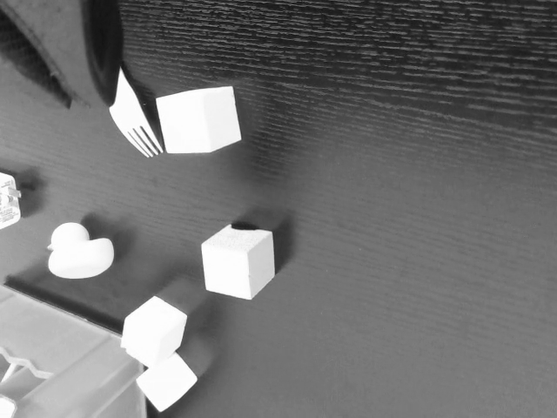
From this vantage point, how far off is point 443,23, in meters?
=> 0.275
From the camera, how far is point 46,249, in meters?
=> 0.504
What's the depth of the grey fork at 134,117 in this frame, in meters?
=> 0.378
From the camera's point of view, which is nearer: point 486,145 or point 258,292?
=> point 486,145
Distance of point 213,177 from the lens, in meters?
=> 0.380
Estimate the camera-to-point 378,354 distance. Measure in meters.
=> 0.370
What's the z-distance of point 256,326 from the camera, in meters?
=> 0.414
